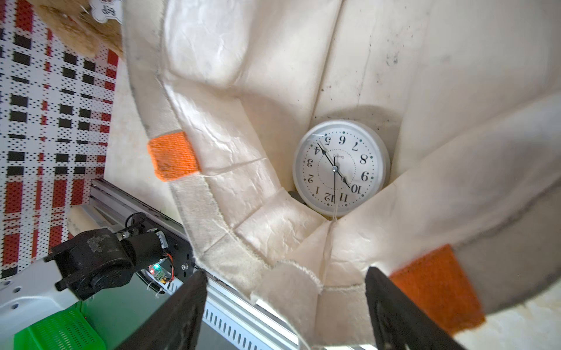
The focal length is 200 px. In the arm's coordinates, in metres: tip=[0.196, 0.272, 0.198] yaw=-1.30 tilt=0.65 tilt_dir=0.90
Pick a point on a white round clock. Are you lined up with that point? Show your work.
White round clock: at (340, 168)
Where the gripper would land, going straight down: (328, 231)
Offset right in the image ≈ 0.009 m
Offset up in the image ≈ 0.061 m
Image right, in the arm's axes = (cos(yaw), sin(yaw)) = (cos(-1.30), sin(-1.30)) = (0.267, -0.964)
Image up, in the arm's axes = (-sin(yaw), cos(yaw)) = (0.964, 0.267)
Move = offset right × image right + offset up × image up = 0.009 × (0.267, -0.964) + 0.061 × (0.964, 0.267) = (0.061, 0.008) m
Target = tip + move = (0.196, 0.272) + (0.061, 0.008) = (0.257, 0.280) m
Distance to move = √(0.061² + 0.008²) = 0.062 m
Lined up (within 0.02 m)? 0.062 ≥ 0.02, so no
